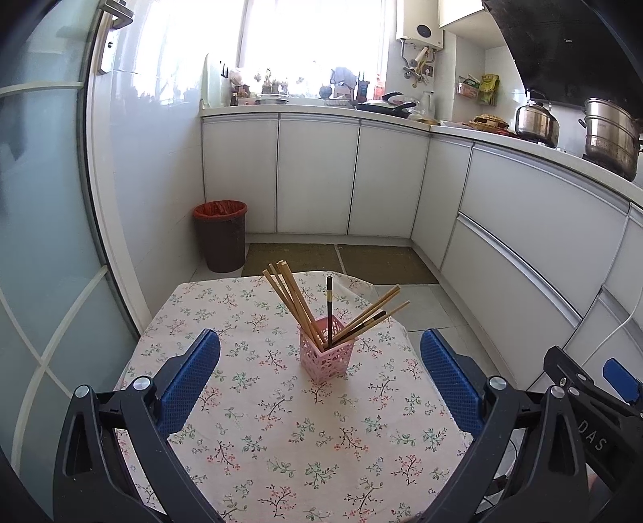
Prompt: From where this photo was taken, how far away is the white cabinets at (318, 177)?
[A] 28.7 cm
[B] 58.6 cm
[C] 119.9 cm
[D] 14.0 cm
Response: [C] 119.9 cm

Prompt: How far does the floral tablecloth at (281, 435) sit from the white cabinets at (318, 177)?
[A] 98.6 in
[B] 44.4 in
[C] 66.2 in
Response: [B] 44.4 in

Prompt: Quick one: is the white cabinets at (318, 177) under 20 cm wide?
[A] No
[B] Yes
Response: [A] No

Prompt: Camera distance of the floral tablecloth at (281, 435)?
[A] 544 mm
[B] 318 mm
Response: [B] 318 mm

